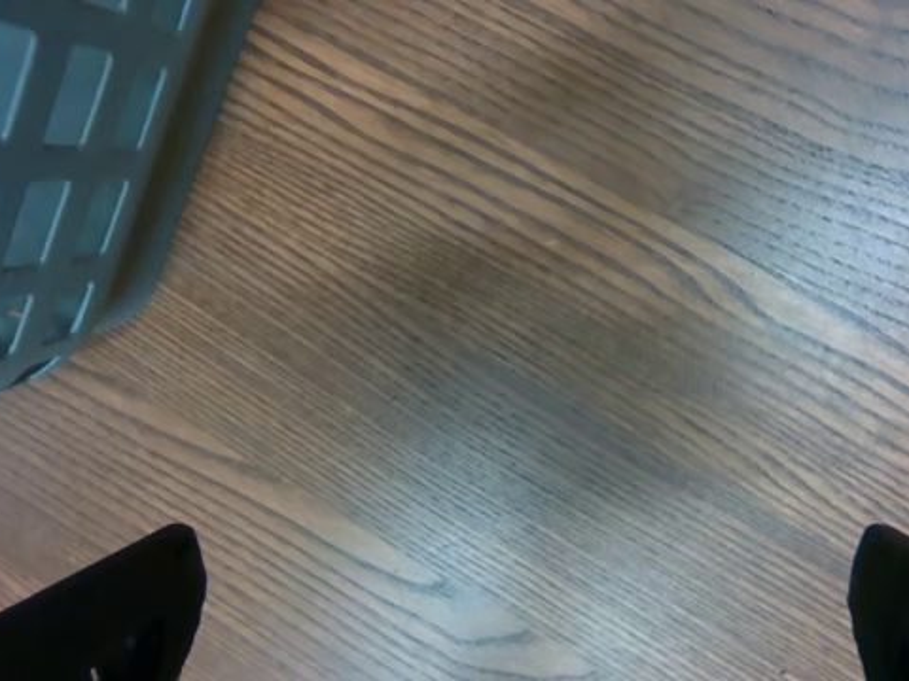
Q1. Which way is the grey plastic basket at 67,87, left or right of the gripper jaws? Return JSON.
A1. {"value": "left"}

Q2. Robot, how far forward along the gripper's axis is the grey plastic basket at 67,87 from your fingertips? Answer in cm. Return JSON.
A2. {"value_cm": 10}

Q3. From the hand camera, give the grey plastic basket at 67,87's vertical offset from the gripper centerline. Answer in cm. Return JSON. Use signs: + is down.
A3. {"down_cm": -6}

